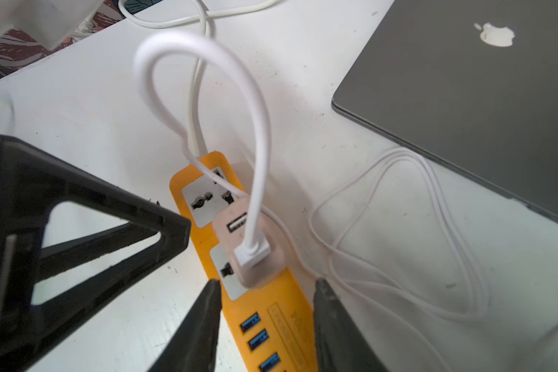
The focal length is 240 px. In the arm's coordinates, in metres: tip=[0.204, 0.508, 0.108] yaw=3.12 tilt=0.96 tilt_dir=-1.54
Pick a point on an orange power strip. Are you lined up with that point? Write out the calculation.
Orange power strip: pixel (269, 319)
Going straight down, the gripper lands at: (271, 292)
Offset right in the picture ≈ -0.002 m
Offset up in the picture ≈ -0.013 m
Picture right, in the arm's axes = (cos(yaw), sin(yaw)) = (cos(3.12), sin(3.12)) = (-1.000, 0.022)
Picture up, in the arm's axes = (-sin(yaw), cos(yaw)) = (-0.022, -1.000)
Move = offset right · picture right + offset up · picture up = -0.002 · (-1.000, 0.022) + (-0.013) · (-0.022, -1.000) = (0.002, 0.013) m
New position = tip + move = (0.204, 0.508) + (0.002, 0.013) = (0.206, 0.521) m
Length of the move = √(0.002² + 0.013²) = 0.013 m
Lined up (within 0.02 m)? 0.013 < 0.02, so yes
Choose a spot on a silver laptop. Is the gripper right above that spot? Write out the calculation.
Silver laptop: pixel (479, 74)
Going straight down, the gripper lands at: (271, 292)
Offset right in the picture ≈ 0.196 m
Offset up in the picture ≈ 0.172 m
Picture right, in the arm's axes = (cos(yaw), sin(yaw)) = (cos(3.12), sin(3.12)) = (-1.000, 0.022)
Picture up, in the arm's axes = (-sin(yaw), cos(yaw)) = (-0.022, -1.000)
Move = offset right · picture right + offset up · picture up = 0.196 · (-1.000, 0.022) + 0.172 · (-0.022, -1.000) = (-0.200, -0.168) m
New position = tip + move = (0.204, 0.508) + (-0.200, -0.168) = (0.004, 0.340) m
Length of the move = √((-0.200)² + (-0.168)²) = 0.261 m
Lined up (within 0.02 m)? 0.261 ≥ 0.02, so no
